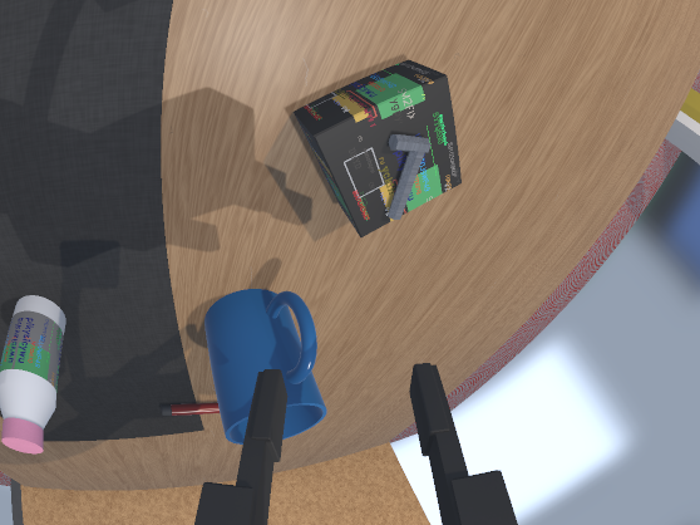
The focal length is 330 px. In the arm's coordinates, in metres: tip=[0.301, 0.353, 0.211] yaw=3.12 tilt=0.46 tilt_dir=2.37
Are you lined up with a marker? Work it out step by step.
Marker: at (190, 408)
Spot straight below the gripper: (282, 224)
Error right in the picture ≈ -0.158 m
Error up in the picture ≈ -0.208 m
Picture right, in the arm's axes = (cos(yaw), sin(yaw)) = (cos(3.12), sin(3.12)) = (-1.000, 0.022)
Picture up, in the arm's axes = (-sin(yaw), cos(yaw)) = (-0.022, -1.000)
Move = error right × picture right + error up × picture up = -0.158 × (-1.000, 0.022) + (-0.208) × (-0.022, -1.000) = (0.163, 0.205) m
New position = tip + move = (0.301, 0.353) + (0.163, 0.205) = (0.464, 0.558) m
Distance to move = √(0.163² + 0.205²) = 0.262 m
Lined up (within 0.02 m)? 0.262 ≥ 0.02, so no
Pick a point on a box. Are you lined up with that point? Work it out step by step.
Box: at (366, 132)
Spot straight below the gripper: (282, 224)
Error right in the picture ≈ 0.043 m
Error up in the picture ≈ 0.075 m
Picture right, in the arm's axes = (cos(yaw), sin(yaw)) = (cos(3.12), sin(3.12)) = (-1.000, 0.022)
Picture up, in the arm's axes = (-sin(yaw), cos(yaw)) = (-0.022, -1.000)
Move = error right × picture right + error up × picture up = 0.043 × (-1.000, 0.022) + 0.075 × (-0.022, -1.000) = (-0.045, -0.074) m
New position = tip + move = (0.301, 0.353) + (-0.045, -0.074) = (0.256, 0.279) m
Distance to move = √((-0.045)² + (-0.074)²) = 0.087 m
Lined up (within 0.02 m)? 0.087 ≥ 0.02, so no
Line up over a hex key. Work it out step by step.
Hex key: at (408, 168)
Spot straight below the gripper: (282, 224)
Error right in the picture ≈ 0.065 m
Error up in the picture ≈ 0.052 m
Picture right, in the arm's axes = (cos(yaw), sin(yaw)) = (cos(3.12), sin(3.12)) = (-1.000, 0.022)
Picture up, in the arm's axes = (-sin(yaw), cos(yaw)) = (-0.022, -1.000)
Move = error right × picture right + error up × picture up = 0.065 × (-1.000, 0.022) + 0.052 × (-0.022, -1.000) = (-0.066, -0.051) m
New position = tip + move = (0.301, 0.353) + (-0.066, -0.051) = (0.235, 0.302) m
Distance to move = √((-0.066)² + (-0.051)²) = 0.083 m
Lined up before moving (within 0.02 m)? 0.083 ≥ 0.02, so no
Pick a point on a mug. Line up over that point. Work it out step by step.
Mug: at (260, 346)
Spot straight below the gripper: (282, 224)
Error right in the picture ≈ -0.039 m
Error up in the picture ≈ -0.052 m
Picture right, in the arm's axes = (cos(yaw), sin(yaw)) = (cos(3.12), sin(3.12)) = (-1.000, 0.022)
Picture up, in the arm's axes = (-sin(yaw), cos(yaw)) = (-0.022, -1.000)
Move = error right × picture right + error up × picture up = -0.039 × (-1.000, 0.022) + (-0.052) × (-0.022, -1.000) = (0.040, 0.051) m
New position = tip + move = (0.301, 0.353) + (0.040, 0.051) = (0.341, 0.404) m
Distance to move = √(0.040² + 0.051²) = 0.065 m
Lined up before moving (within 0.02 m)? 0.065 ≥ 0.02, so no
